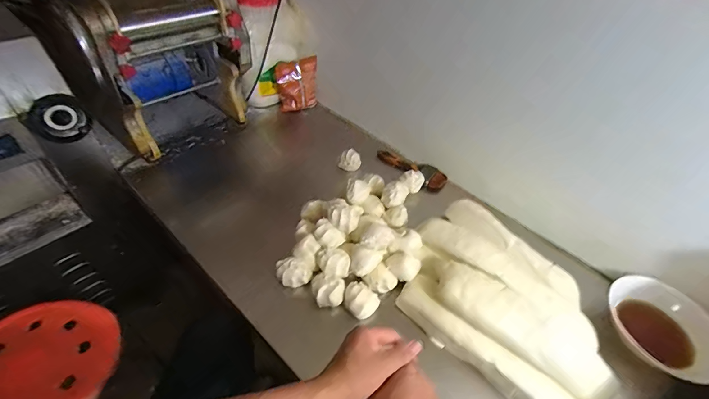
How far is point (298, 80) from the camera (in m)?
1.05
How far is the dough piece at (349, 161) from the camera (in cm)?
91.7
